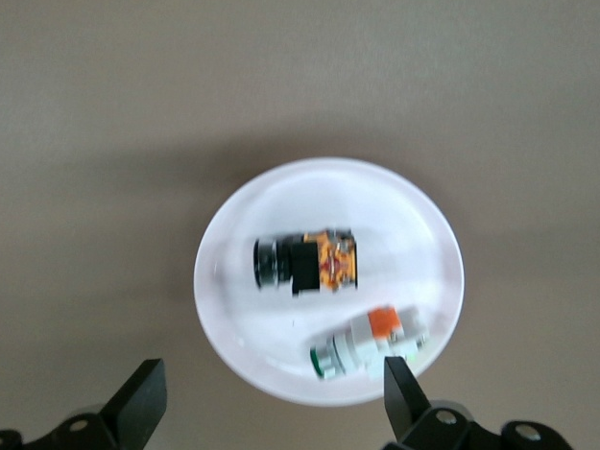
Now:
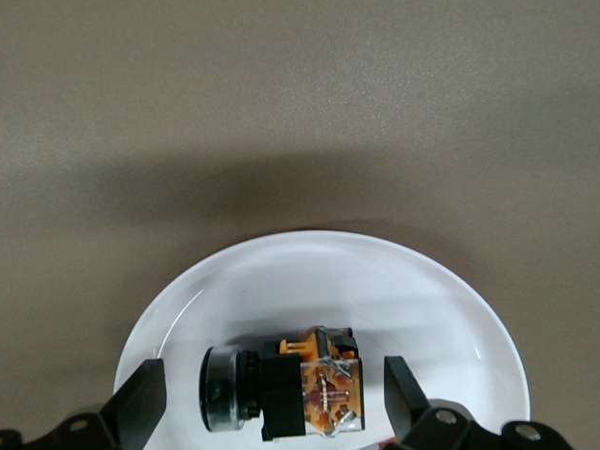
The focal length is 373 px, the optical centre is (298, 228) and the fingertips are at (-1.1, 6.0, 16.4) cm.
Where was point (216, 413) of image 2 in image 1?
[264, 275]
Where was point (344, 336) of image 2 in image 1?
[345, 233]
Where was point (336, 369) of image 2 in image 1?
[340, 248]
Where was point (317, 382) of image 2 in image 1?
[328, 257]
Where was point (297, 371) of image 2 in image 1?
[315, 250]
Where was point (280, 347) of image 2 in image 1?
[304, 238]
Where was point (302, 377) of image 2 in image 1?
[319, 253]
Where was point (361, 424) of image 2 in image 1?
[355, 283]
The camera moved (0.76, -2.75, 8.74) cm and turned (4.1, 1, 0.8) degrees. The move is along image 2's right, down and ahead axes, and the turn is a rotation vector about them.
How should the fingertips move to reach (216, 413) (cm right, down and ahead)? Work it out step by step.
In image 1: (264, 275)
Lens distortion: small
Corrected for the turn = (264, 275) rotated by (-4.1, -1, -0.8) degrees = (258, 303)
Shift in y = 303 - 413 = -110 px
Pixels from centre = 303 - 228 = 75 px
Depth = (focal length × move down - pixels from centre × move ahead) / shift = (373 × (-2.75) - 75 × 8.74) / (-110) = (-1025.75 - 655.5) / (-110) = -1681.25 / (-110) = 15.3 cm
Right of the camera = (x - centre x) × depth / focal length = (216 - 298) × 15.3 / 373 = -3.4 cm
Down from the camera = (y - centre y) × depth / focal length = (413 - 228) × 15.3 / 373 = 7.6 cm
From the fingertips = (right, down, depth) - fingertips = (-3.4, 7.6, 15.3) - (-1.1, 6.0, 16.4) = (-2.3, 1.6, -1.1) cm
Between the fingers? maybe
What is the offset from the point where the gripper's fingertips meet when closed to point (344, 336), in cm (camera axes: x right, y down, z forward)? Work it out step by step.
In image 1: (345, 233)
Lens distortion: small
Corrected for the turn = (345, 233) rotated by (-4.1, -1, -0.8) degrees = (339, 259)
Shift in y = 259 - 336 = -77 px
Pixels from centre = 259 - 228 = 31 px
Depth = (focal length × move down - pixels from centre × move ahead) / shift = (373 × (-2.75) - 31 × 8.74) / (-77) = (-1025.75 - 270.94) / (-77) = -1296.69 / (-77) = 16.8 cm
Right of the camera = (x - centre x) × depth / focal length = (344 - 298) × 16.8 / 373 = 2.1 cm
Down from the camera = (y - centre y) × depth / focal length = (336 - 228) × 16.8 / 373 = 4.9 cm
From the fingertips = (right, down, depth) - fingertips = (2.1, 4.9, 16.8) - (-1.1, 6.0, 16.4) = (3.2, -1.1, 0.4) cm
Between the fingers? maybe
